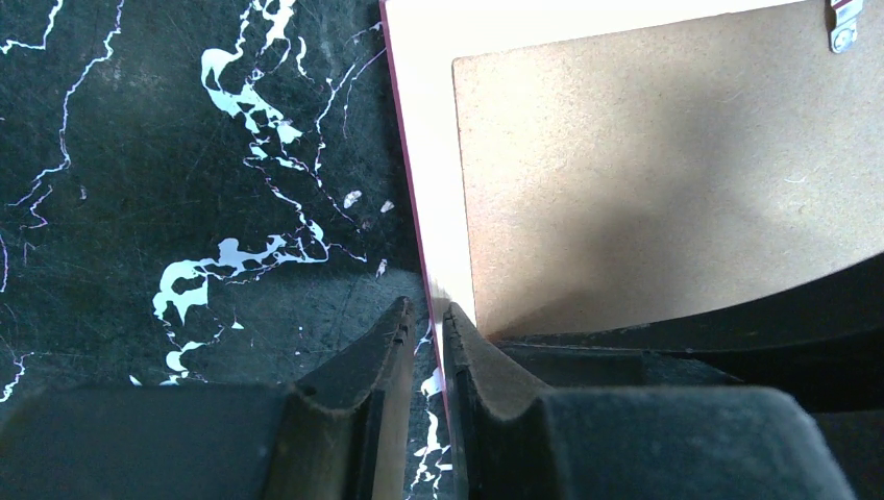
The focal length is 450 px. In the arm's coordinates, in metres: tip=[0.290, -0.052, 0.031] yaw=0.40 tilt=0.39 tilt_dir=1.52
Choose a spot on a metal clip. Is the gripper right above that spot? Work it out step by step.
Metal clip: pixel (844, 25)
Going straight down, the gripper lands at: (420, 286)
Offset right in the picture: about 0.133 m
Offset up in the picture: about 0.083 m
Picture right, in the arm's axes = (cos(yaw), sin(yaw)) = (cos(0.40), sin(0.40)) = (0.921, 0.389)
Picture up, in the arm's axes = (-sin(yaw), cos(yaw)) = (-0.389, 0.921)
Move = offset right * picture right + offset up * picture up = 0.133 * (0.921, 0.389) + 0.083 * (-0.389, 0.921) = (0.090, 0.128) m
New position = tip + move = (0.290, -0.052) + (0.090, 0.128) = (0.380, 0.076) m
Length of the move = sqrt(0.090^2 + 0.128^2) = 0.156 m
Lined up (within 0.02 m)? 0.156 >= 0.02, so no
